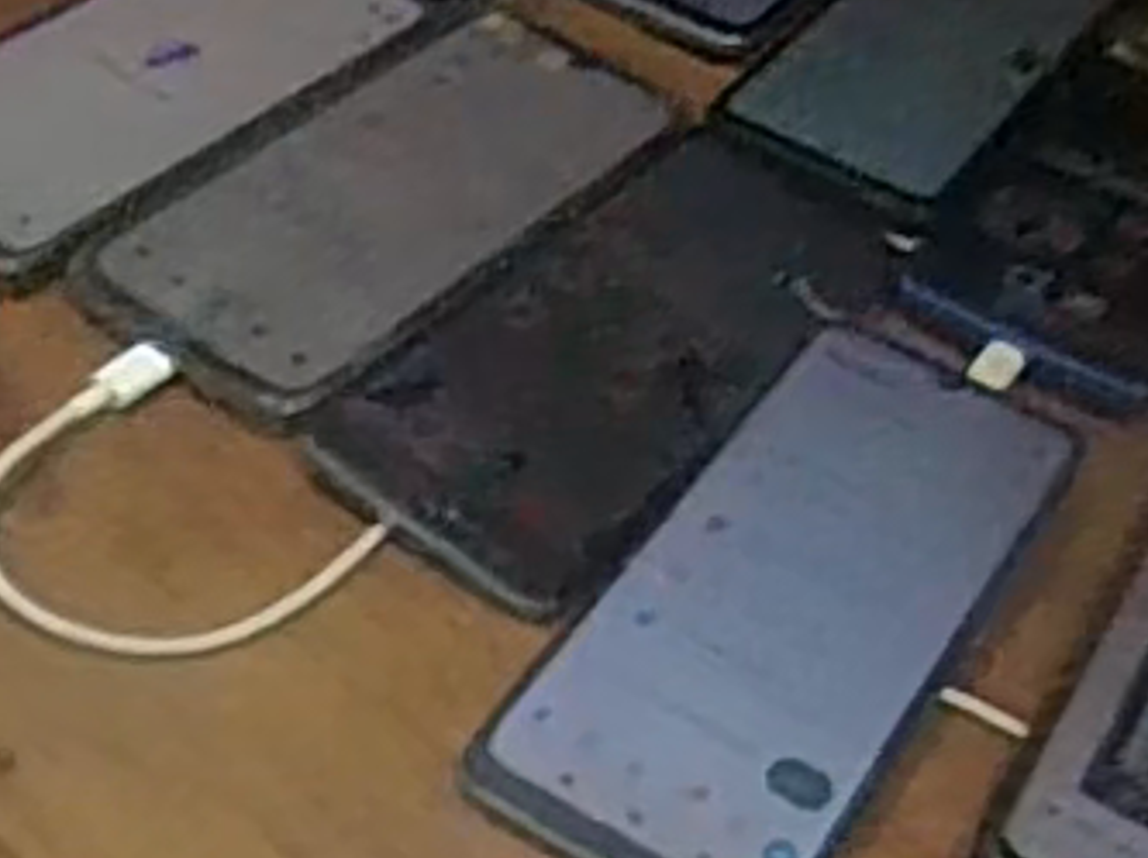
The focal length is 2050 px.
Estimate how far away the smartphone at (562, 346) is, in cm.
51.3
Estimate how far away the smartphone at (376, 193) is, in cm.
54.8
